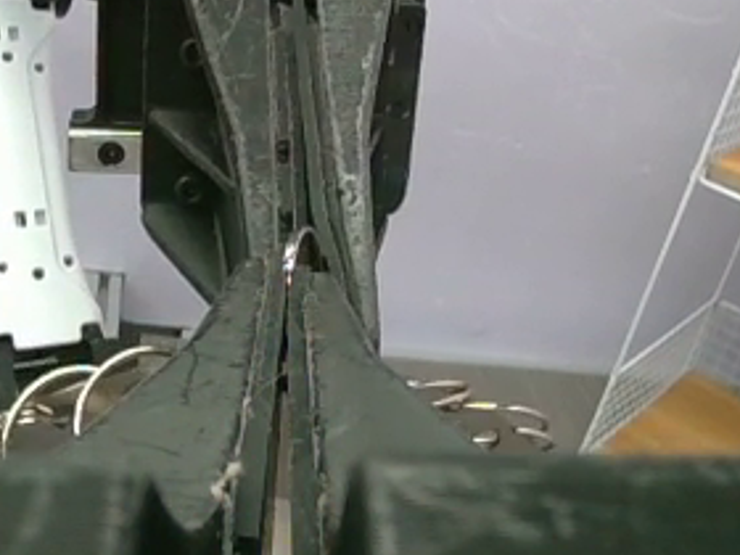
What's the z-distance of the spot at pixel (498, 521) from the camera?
1.5 in, roughly.
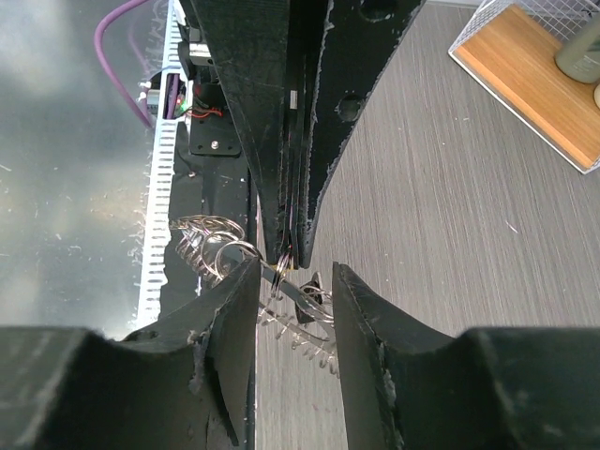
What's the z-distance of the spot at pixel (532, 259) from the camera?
20.6 in, roughly.
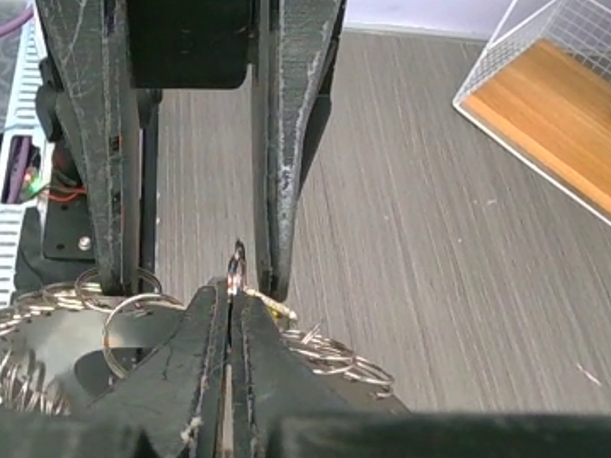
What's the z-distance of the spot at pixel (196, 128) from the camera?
25.6 in, roughly.
